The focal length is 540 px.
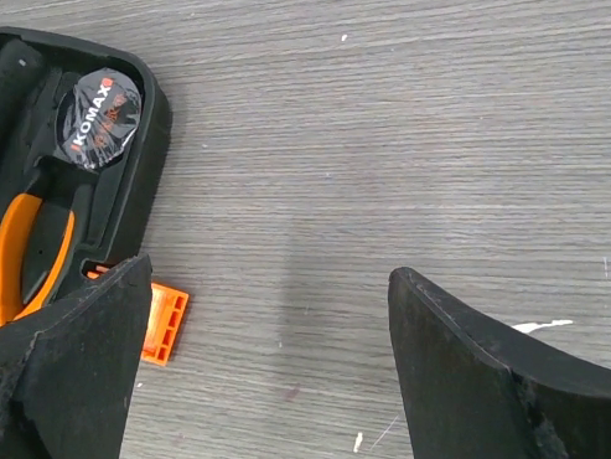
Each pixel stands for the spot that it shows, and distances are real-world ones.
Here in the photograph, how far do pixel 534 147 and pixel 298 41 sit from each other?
0.424ft

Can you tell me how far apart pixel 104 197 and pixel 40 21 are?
157mm

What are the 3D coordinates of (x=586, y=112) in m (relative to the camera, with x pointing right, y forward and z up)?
(0.122, 0.237, 0.051)

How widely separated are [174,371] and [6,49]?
206 mm

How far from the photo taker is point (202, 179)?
0.28 m

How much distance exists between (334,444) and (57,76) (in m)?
0.25

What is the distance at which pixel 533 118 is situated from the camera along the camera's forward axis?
24.3 cm

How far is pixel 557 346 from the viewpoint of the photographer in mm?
223

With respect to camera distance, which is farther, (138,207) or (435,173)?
(138,207)

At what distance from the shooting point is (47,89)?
299 millimetres

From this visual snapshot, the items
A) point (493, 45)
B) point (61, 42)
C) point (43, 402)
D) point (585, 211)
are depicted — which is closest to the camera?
point (43, 402)

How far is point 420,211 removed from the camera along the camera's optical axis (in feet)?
0.81

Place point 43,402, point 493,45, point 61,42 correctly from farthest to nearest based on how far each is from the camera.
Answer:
point 61,42
point 493,45
point 43,402

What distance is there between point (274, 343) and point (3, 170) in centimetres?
18.2

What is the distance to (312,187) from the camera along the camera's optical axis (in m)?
0.26

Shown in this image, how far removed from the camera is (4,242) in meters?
0.27

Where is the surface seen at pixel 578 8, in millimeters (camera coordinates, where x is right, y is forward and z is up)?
(124, 247, 101)

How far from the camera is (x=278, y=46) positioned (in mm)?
284

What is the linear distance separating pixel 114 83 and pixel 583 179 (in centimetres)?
22.7

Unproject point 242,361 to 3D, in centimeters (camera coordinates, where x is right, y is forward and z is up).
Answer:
(-3.1, 25.6, -6.3)

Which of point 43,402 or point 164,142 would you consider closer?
point 43,402

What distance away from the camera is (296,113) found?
27.3 centimetres

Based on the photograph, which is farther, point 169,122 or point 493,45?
point 169,122
